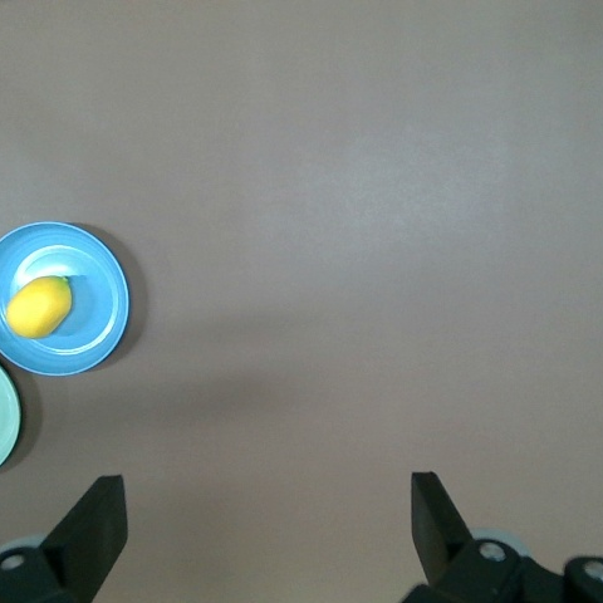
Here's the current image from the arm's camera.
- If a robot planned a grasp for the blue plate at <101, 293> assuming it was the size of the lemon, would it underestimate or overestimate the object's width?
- Underestimate
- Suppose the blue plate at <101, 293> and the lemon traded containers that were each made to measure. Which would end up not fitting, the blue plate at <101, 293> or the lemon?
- The blue plate
